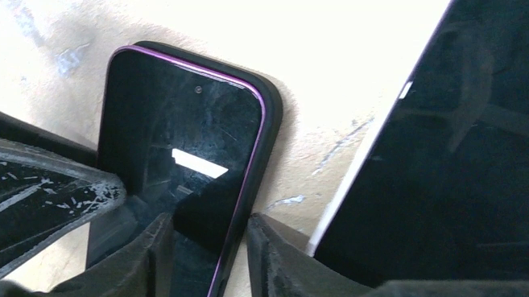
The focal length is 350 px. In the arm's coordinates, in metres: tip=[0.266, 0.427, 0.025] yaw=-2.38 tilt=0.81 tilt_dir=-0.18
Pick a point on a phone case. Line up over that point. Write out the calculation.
Phone case: pixel (270, 93)
Going straight down, the gripper lands at: (209, 220)
Gap right in the image ≈ 0.024 m
Gap up in the image ≈ 0.053 m
Image right, in the arm's axes = (cos(yaw), sin(yaw)) = (cos(-2.38), sin(-2.38)) = (-0.724, -0.690)
Image up, in the arm's axes = (-sin(yaw), cos(yaw)) = (0.690, -0.724)
Move = gap right × image right + gap up × image up = 0.024 × (-0.724, -0.690) + 0.053 × (0.690, -0.724) = (0.019, -0.055) m
Target = tip + move = (0.266, 0.427) + (0.019, -0.055) = (0.285, 0.372) m
Distance to move = √(0.019² + (-0.055)²) = 0.058 m
Lined up to begin with (within 0.02 m)? 0.058 ≥ 0.02, so no
